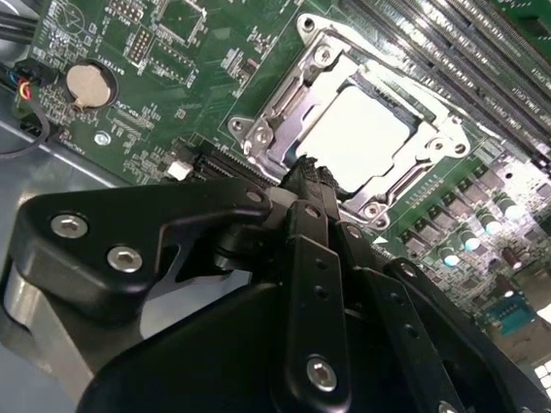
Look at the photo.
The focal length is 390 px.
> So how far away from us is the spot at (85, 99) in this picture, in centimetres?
About 18.0 centimetres.
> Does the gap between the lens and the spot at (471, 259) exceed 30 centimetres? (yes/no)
No.
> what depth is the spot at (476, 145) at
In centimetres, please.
About 18.5 centimetres.
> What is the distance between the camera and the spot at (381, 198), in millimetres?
About 200 millimetres.
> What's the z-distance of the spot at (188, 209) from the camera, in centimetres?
About 9.3 centimetres.
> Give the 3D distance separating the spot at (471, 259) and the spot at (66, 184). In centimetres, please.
About 22.3 centimetres.
